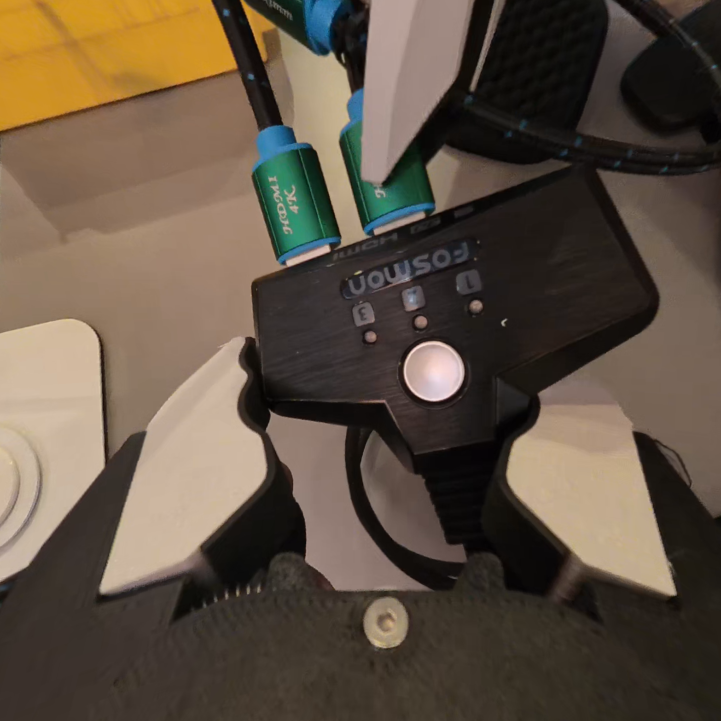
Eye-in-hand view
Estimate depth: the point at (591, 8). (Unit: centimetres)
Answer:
29.4 cm.
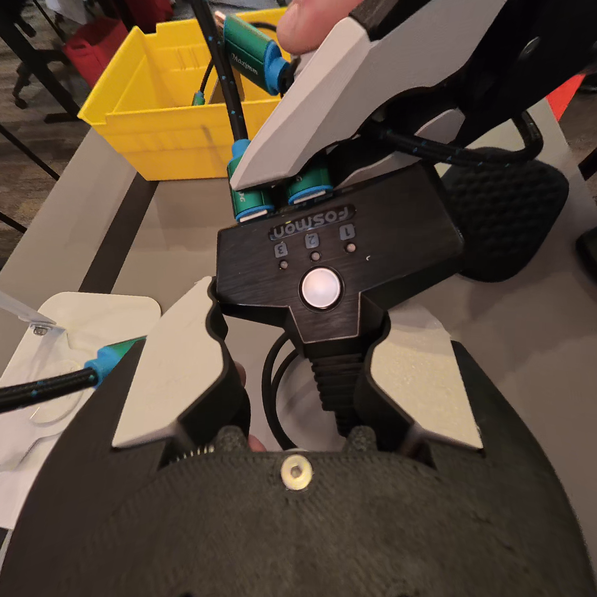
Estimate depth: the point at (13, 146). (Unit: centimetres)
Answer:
182.4 cm.
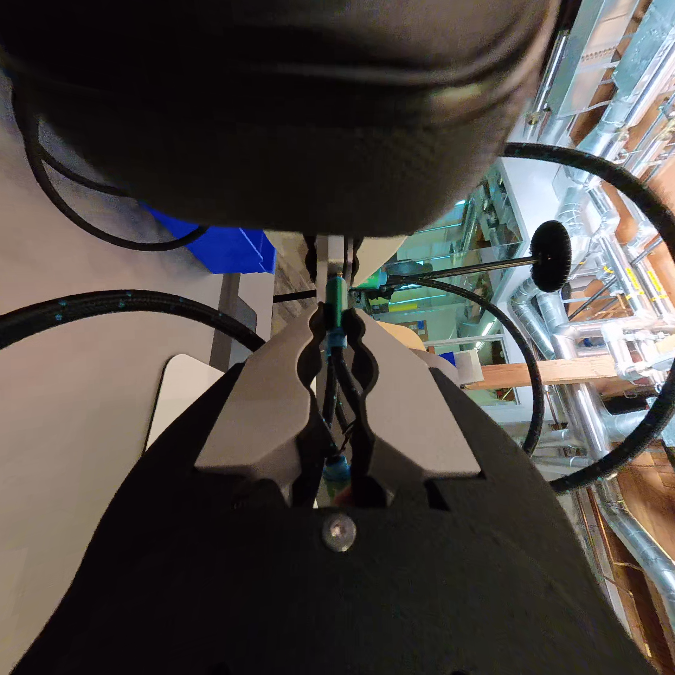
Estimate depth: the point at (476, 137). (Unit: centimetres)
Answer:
3.2 cm.
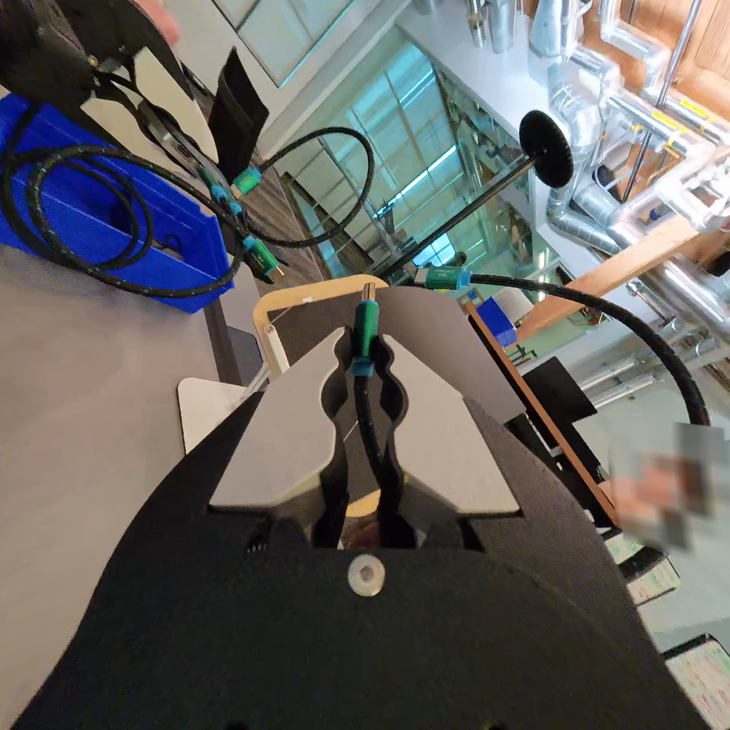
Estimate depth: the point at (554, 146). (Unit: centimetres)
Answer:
147.6 cm.
